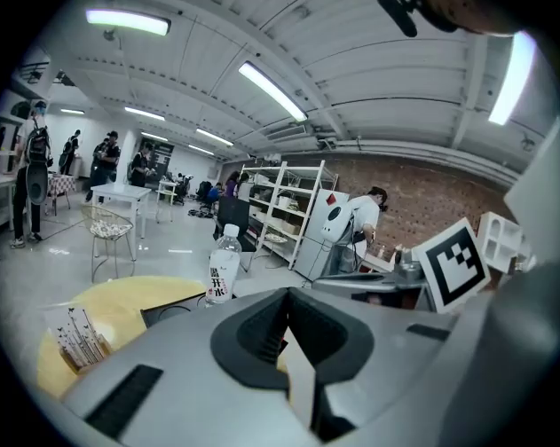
* **the point at (189, 116) depth (from camera):** 10 ft.
* **the point at (165, 213) depth (from camera):** 10 ft.
* **the point at (281, 283) depth (from camera):** 6 ft.
* **the point at (274, 240) depth (from camera):** 7 ft.
* **the point at (319, 207) depth (from camera):** 7 ft.
* **the point at (258, 147) depth (from camera):** 15 ft.
